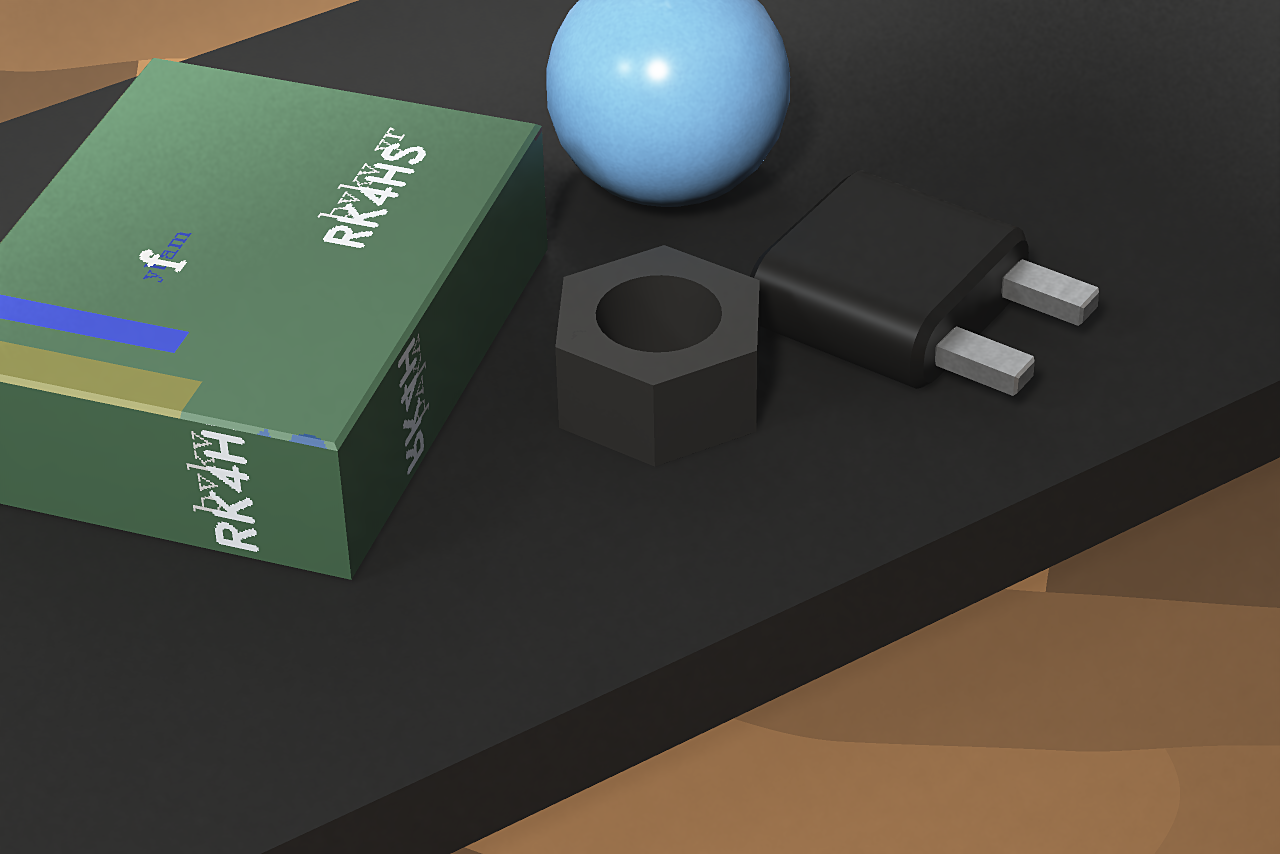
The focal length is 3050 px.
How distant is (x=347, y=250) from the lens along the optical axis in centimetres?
48.9

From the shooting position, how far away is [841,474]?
19.14 inches

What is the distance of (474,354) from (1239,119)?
0.155 meters

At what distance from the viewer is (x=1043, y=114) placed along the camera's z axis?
56.4 cm

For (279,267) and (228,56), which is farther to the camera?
(228,56)

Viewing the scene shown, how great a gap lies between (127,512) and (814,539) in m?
0.107

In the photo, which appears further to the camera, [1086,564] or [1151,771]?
[1086,564]

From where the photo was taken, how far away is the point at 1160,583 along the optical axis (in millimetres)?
491

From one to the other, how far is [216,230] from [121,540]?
0.054m

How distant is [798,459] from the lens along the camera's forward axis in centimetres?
48.9

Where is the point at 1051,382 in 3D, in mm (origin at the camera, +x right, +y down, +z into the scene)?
(68, -7, 503)

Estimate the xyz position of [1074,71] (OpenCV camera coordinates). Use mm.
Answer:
(82, -67, 574)

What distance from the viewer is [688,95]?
0.514m

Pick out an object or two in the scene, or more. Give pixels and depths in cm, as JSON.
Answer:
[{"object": "nut", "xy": [658, 387], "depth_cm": 47.8}, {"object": "ball", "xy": [668, 95], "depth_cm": 51.4}]

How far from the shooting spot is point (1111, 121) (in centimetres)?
56.1

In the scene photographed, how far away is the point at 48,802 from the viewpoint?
43.4 centimetres

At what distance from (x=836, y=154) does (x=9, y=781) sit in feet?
0.654

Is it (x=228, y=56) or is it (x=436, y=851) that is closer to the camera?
(x=436, y=851)
